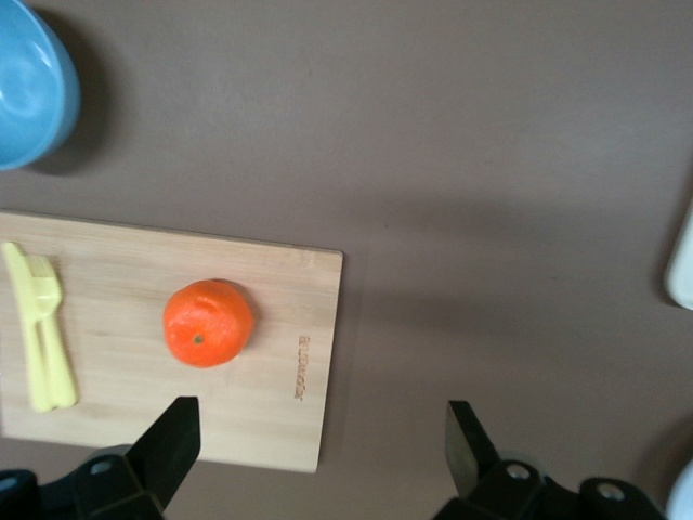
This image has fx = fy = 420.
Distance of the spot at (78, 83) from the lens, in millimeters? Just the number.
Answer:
338
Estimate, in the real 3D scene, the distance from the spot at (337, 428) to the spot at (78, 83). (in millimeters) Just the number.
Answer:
395
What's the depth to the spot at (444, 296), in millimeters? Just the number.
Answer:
405
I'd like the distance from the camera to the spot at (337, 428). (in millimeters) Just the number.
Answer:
443
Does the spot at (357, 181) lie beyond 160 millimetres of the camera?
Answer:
yep
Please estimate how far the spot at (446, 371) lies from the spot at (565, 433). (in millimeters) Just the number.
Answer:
152
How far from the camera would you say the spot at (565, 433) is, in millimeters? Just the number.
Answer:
444
